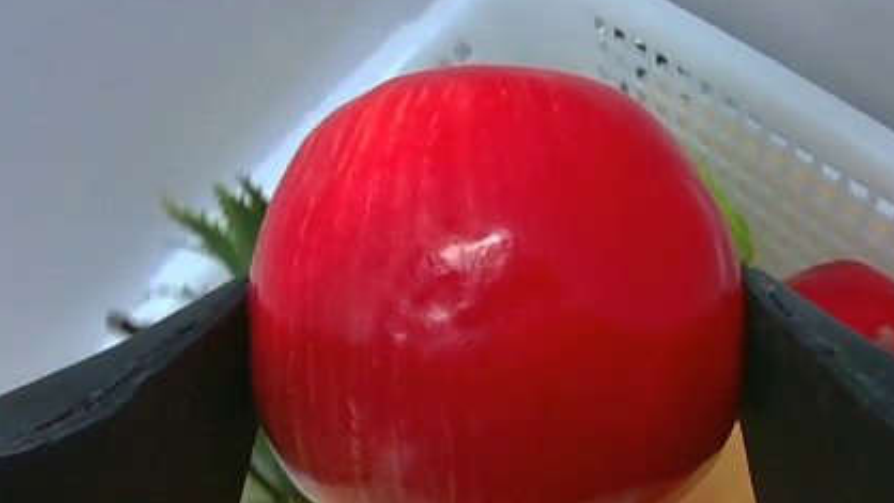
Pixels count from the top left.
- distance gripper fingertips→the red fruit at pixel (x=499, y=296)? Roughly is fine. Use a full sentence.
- From the fingertips, the distance to the red fruit at pixel (x=499, y=296) comes to 44 mm.
